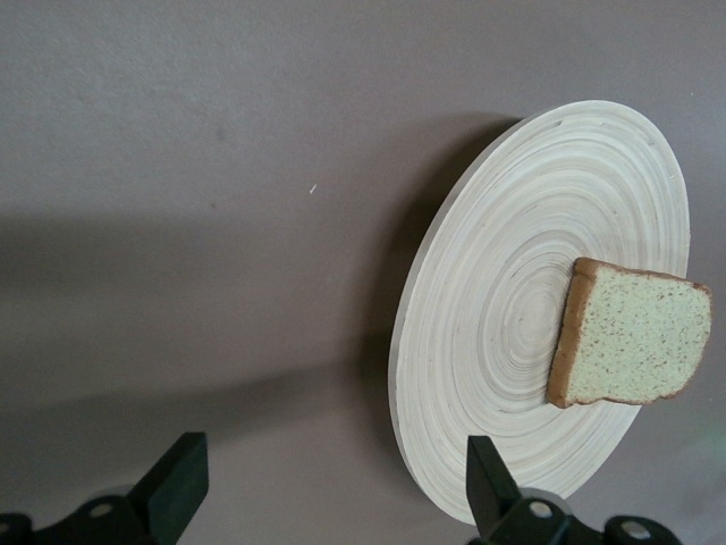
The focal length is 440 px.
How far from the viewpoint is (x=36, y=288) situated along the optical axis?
0.570 ft

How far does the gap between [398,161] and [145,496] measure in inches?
7.73

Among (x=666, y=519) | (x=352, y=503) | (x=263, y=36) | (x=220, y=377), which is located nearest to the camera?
(x=263, y=36)

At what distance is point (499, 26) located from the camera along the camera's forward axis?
10.31 inches

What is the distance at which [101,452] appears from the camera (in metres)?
0.200

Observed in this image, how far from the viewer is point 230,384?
0.225 meters

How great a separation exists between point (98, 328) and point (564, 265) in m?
0.299

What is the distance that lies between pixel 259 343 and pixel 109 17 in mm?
153

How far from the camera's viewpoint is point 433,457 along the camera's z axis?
267mm

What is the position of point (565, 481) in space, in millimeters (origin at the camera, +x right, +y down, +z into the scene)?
(161, 166, 354)

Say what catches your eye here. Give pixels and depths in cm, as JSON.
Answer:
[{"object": "plate", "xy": [499, 284], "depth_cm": 29.4}]

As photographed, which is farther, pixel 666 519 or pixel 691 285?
pixel 666 519

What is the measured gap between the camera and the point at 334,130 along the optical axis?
223 mm

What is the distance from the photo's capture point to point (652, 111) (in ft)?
1.194

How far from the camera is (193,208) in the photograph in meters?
0.197

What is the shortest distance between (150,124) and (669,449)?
0.651 metres

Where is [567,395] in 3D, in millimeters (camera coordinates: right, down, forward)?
(154, 90, 334)

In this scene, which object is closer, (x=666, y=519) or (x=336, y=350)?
(x=336, y=350)
